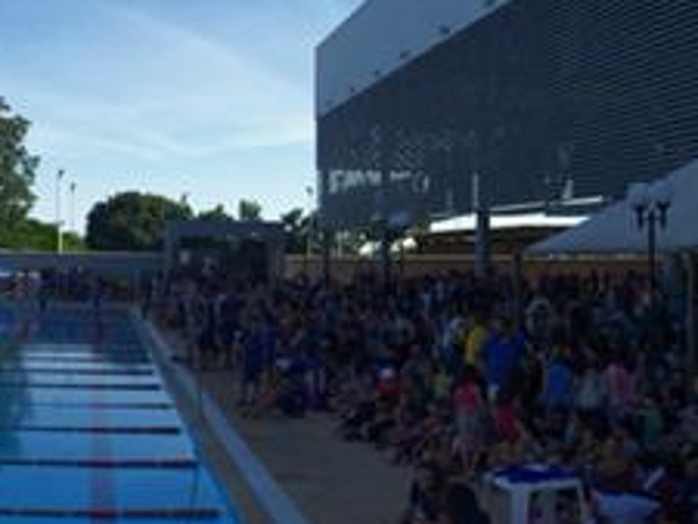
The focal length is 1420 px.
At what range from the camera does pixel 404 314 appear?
1815 centimetres

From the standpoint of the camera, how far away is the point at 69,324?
29.3 m

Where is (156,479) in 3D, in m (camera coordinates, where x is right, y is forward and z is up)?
(-1.57, 10.89, -1.70)

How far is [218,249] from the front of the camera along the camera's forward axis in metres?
40.4

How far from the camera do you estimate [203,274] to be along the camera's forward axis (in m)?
34.7

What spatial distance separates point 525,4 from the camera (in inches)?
987

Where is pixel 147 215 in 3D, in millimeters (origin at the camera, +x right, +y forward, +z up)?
(-11248, 74764, 2360)

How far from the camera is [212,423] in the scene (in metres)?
13.4

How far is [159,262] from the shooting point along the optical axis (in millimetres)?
42414

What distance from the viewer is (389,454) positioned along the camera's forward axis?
11064mm

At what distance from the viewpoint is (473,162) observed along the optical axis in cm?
2760
